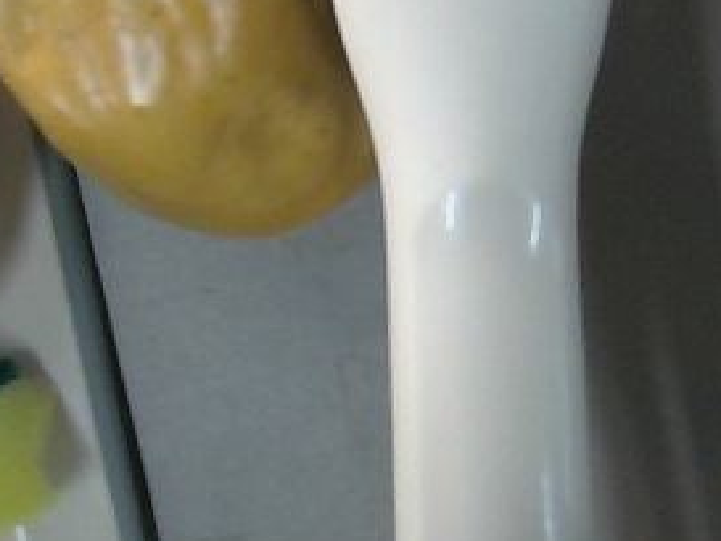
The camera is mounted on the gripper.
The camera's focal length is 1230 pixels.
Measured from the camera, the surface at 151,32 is 17.2 cm away.
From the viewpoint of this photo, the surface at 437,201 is 14.6 cm away.
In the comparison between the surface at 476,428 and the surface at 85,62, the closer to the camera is the surface at 476,428.
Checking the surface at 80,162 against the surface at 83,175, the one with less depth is the surface at 80,162.
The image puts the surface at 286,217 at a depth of 19.0 cm.
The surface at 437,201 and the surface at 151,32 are 5.3 cm apart.
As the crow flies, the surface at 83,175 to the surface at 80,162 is 3.4 cm.
